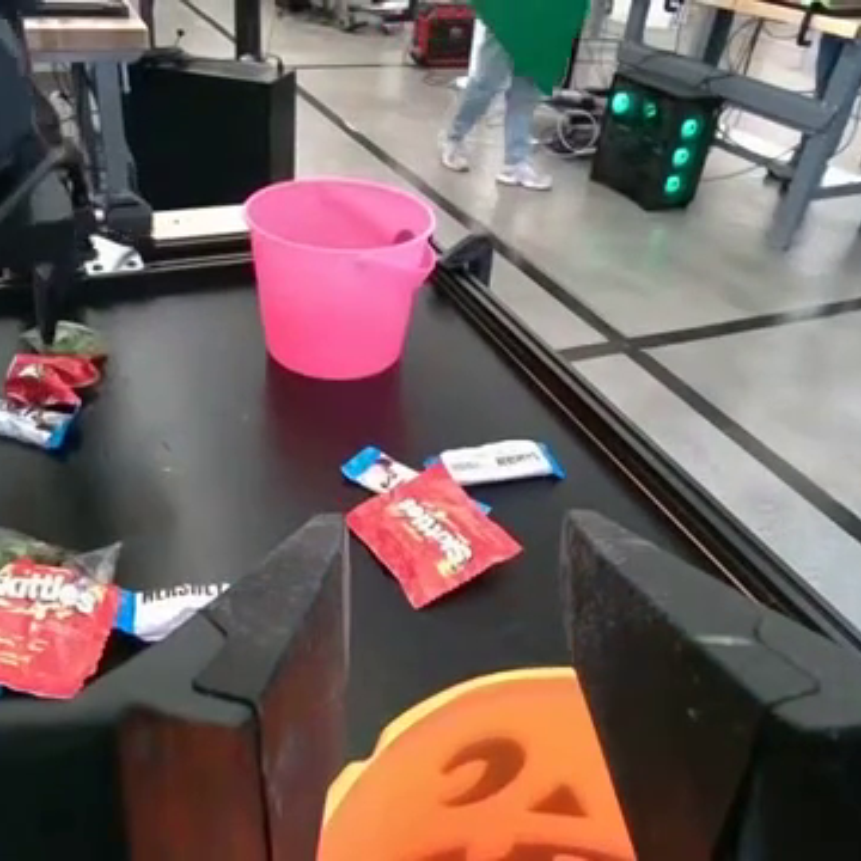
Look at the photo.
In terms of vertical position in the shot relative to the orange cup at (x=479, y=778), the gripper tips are further up.
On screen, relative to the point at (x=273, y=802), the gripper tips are higher.
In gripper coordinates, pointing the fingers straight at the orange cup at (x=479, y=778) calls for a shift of 2.3 cm to the right and 14.5 cm down.
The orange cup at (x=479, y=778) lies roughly 18.0 cm from the fingertips.
